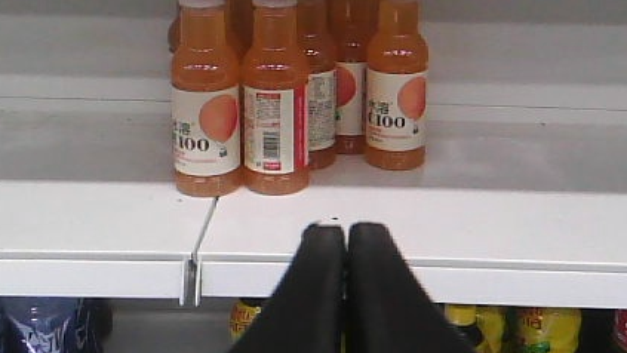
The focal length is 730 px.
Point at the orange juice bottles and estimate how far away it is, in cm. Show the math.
Position in the image: (270, 88)
Edge pixels: (243, 88), (306, 88)
Apparent size = 306 - 243 = 63 px
True size: about 5.6 cm
Distance = focal length * true size / apparent size = 730 * 5.6 / 63 = 64.9 cm
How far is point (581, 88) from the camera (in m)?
0.897
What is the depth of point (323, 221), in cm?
64.6
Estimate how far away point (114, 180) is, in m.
0.718
